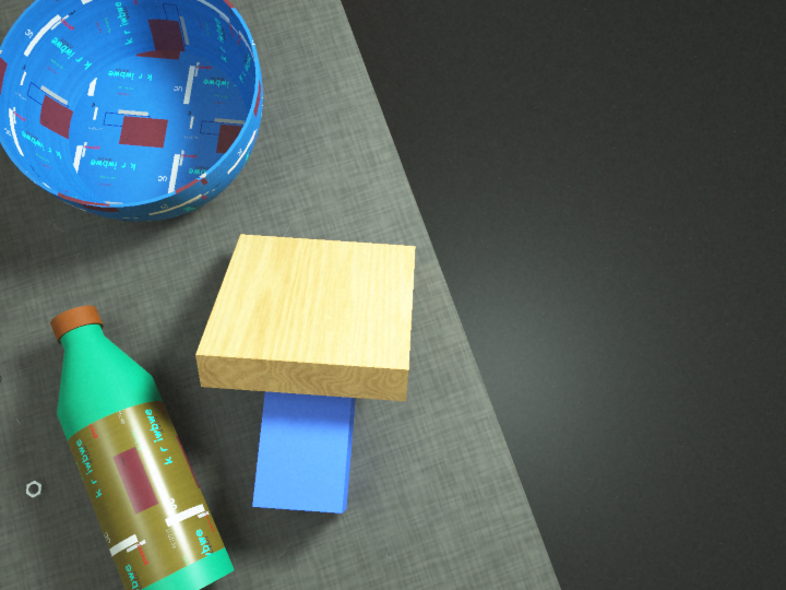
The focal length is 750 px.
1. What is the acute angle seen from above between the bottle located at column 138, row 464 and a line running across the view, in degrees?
64
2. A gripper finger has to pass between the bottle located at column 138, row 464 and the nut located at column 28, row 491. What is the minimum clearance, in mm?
42
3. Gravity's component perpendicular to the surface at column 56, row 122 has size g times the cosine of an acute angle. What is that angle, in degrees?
66
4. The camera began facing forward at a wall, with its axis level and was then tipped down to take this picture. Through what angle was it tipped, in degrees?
77
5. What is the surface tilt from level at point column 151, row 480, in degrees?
27
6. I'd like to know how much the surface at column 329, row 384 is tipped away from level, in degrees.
53
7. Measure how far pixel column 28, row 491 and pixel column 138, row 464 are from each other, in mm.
107
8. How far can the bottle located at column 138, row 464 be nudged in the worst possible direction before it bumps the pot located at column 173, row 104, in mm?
60
